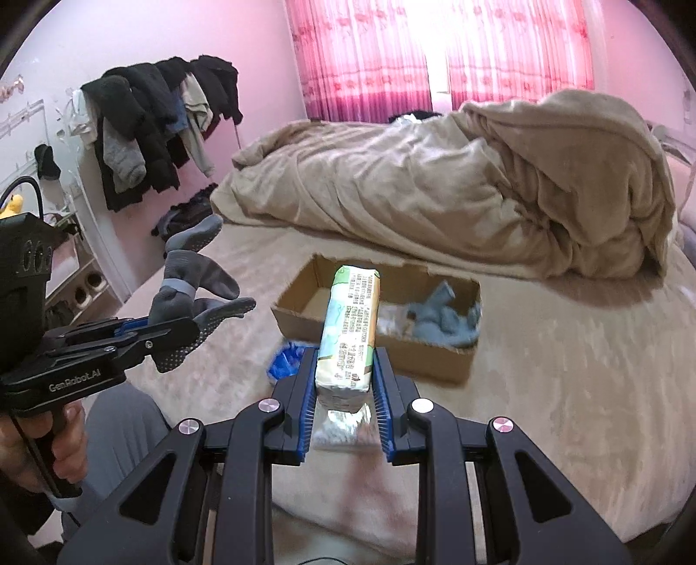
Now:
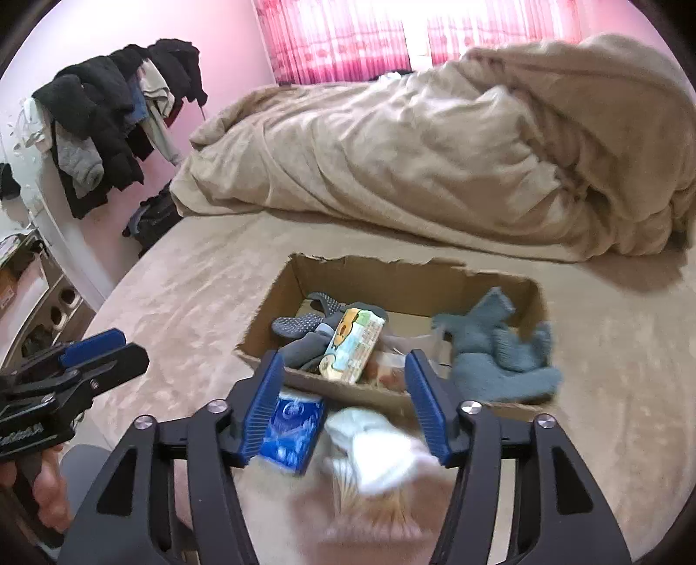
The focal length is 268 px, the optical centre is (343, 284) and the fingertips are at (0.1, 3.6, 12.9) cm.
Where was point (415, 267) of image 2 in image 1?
[395, 268]
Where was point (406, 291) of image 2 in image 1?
[388, 285]
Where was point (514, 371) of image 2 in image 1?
[450, 332]
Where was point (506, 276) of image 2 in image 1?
[457, 277]
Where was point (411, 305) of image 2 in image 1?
[392, 297]
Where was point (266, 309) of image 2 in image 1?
[291, 291]
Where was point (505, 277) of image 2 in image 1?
[456, 278]
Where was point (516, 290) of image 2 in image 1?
[464, 287]
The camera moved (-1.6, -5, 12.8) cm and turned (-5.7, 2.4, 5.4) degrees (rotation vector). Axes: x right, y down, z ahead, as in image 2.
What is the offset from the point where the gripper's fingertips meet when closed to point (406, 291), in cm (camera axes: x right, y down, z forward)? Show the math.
Match in image 1: (388, 285)
Lens distortion: small
Corrected for the turn = (388, 285) rotated by (5.7, -2.4, -5.4) degrees = (375, 255)
Shift in y = 255 − 291 = -36 px
Pixels from centre = 255 − 284 = -29 px
Depth = (focal length × move down − pixels from centre × move ahead) / shift = (268 × (-5) − (-29) × 12.8) / (-36) = (-1340 − (-371.2)) / (-36) = -968.8 / (-36) = 26.9 cm
Right of the camera = (x − centre x) × depth / focal length = (406 − 343) × 26.9 / 268 = 6.3 cm
Down from the camera = (y − centre y) × depth / focal length = (291 − 284) × 26.9 / 268 = 0.7 cm
Offset = (right, down, depth) − fingertips = (6.3, 0.7, 26.9) − (0.1, 3.6, 12.9) = (6.2, -2.9, 14.0) cm
Would closing now pinch that exact spot? no
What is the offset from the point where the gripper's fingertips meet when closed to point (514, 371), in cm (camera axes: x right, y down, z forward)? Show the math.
Match in image 1: (450, 332)
Lens distortion: too large to triangulate
Estimated depth ≈ 16.6 cm
Right of the camera ≈ 13.0 cm
Down from the camera ≈ 6.6 cm
Offset = (right, down, depth) − fingertips = (13.0, 6.6, 16.6) − (0.1, 3.6, 12.9) = (12.9, 3.0, 3.7) cm
Would closing now pinch that exact spot? no
